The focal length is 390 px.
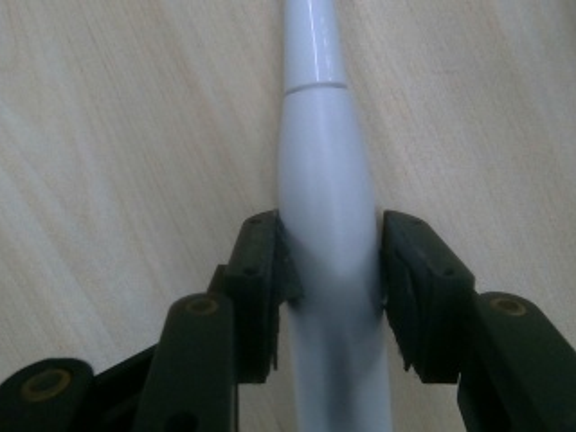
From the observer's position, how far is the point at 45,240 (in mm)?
120

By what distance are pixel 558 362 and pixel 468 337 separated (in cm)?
1.5

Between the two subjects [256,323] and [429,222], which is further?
[429,222]

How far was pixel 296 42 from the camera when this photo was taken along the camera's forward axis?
0.281 ft

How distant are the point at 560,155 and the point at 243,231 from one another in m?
0.094

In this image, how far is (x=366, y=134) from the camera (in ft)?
0.369

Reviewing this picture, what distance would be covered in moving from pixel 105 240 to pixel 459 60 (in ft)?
0.382

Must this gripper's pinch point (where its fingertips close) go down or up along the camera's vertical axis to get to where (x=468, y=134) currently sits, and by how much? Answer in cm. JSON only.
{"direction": "up", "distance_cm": 3.0}

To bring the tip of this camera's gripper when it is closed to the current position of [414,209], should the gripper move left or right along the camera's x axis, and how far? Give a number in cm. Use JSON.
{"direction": "right", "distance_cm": 2.7}

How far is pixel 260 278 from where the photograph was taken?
0.071 m

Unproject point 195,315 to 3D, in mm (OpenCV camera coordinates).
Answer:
(-16, 17, 66)

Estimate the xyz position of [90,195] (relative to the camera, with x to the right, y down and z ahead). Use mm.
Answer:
(-59, -6, 118)

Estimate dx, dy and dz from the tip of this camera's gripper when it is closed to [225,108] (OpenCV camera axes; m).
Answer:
(-0.029, -0.037, 0.001)

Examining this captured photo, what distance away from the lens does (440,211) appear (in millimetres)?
114

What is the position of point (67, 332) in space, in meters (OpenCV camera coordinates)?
(-0.069, 0.036, 0.123)

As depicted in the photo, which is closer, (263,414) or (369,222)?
(369,222)

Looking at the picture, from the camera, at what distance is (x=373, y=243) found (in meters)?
0.088

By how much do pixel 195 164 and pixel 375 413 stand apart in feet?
0.268

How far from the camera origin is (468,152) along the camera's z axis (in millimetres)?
112

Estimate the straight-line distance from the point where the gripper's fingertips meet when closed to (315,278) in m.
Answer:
0.027

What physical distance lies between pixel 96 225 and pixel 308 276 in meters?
0.071

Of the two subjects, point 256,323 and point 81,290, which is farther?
point 81,290

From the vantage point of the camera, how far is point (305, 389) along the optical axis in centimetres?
9.3

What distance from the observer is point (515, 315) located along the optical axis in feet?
0.213

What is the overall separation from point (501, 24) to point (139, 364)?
12.3 cm
